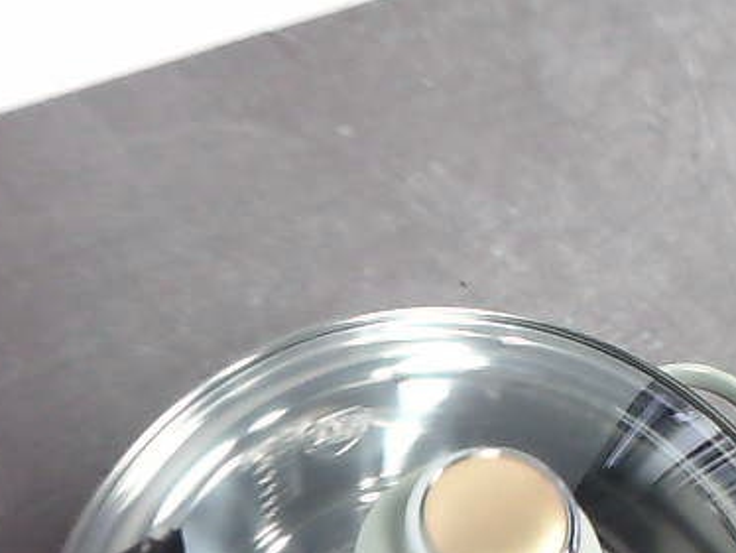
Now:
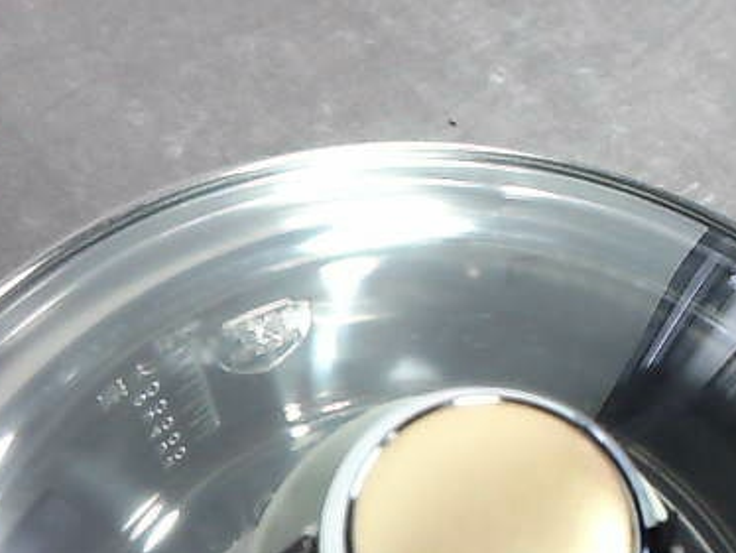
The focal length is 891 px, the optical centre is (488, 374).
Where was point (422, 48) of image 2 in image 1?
[441, 227]
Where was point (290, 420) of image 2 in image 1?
[357, 479]
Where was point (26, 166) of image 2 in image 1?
[143, 309]
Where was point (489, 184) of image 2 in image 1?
[490, 332]
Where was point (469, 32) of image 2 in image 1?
[477, 216]
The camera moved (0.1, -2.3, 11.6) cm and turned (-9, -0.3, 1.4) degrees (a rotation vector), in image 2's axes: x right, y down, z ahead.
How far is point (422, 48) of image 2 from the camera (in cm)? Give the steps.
In image 1: (441, 227)
Lens distortion: small
With the camera's turn undone = (441, 227) rotated by (9, 0.3, -1.4) degrees = (438, 79)
Parallax in y = 79 - 48 = 31 px
Pixels from centre = 79 - 374 = -295 px
Depth = (focal length * move down - pixels from centre * move ahead) / parallax = (891 * (-2.3) - (-295) * 11.6) / 31 = (-2049.3 - (-3422)) / 31 = 1372.7 / 31 = 44.3 cm
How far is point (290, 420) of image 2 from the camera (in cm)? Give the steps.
In image 1: (357, 479)
Lens distortion: small
With the camera's turn undone = (357, 479) rotated by (9, 0.3, -1.4) degrees = (363, 342)
Parallax in y = 342 - 420 = -78 px
Pixels from centre = 342 - 374 = -32 px
Depth = (focal length * move down - pixels from centre * move ahead) / parallax = (891 * (-2.3) - (-32) * 11.6) / (-78) = (-2049.3 - (-371.2)) / (-78) = -1678.1 / (-78) = 21.5 cm
